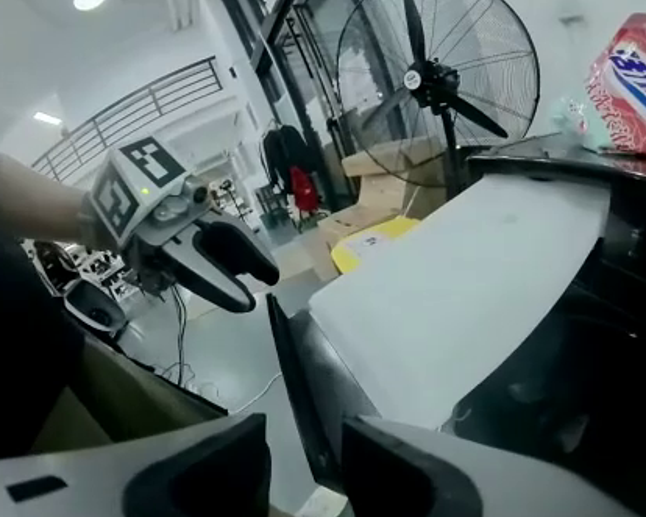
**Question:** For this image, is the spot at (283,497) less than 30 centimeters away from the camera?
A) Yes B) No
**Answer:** B

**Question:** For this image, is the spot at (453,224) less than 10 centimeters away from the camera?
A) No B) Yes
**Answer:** A

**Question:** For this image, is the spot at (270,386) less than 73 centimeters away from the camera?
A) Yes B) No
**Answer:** B

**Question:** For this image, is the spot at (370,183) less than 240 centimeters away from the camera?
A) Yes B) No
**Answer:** A

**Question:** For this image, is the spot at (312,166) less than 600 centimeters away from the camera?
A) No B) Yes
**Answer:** B

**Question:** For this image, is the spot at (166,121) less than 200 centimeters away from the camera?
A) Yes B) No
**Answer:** B

